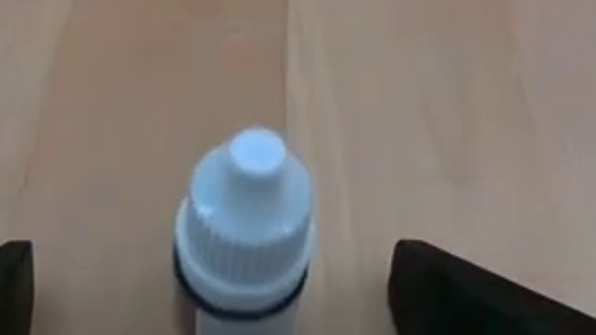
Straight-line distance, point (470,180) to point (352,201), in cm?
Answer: ~2.2 centimetres
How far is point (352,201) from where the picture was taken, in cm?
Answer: Approximately 12.6 centimetres.
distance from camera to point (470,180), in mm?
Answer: That's 131 millimetres.
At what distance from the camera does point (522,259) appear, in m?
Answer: Roughly 0.124 metres from the viewpoint.
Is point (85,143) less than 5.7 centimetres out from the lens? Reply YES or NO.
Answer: NO
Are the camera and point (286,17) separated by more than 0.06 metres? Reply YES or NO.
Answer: YES
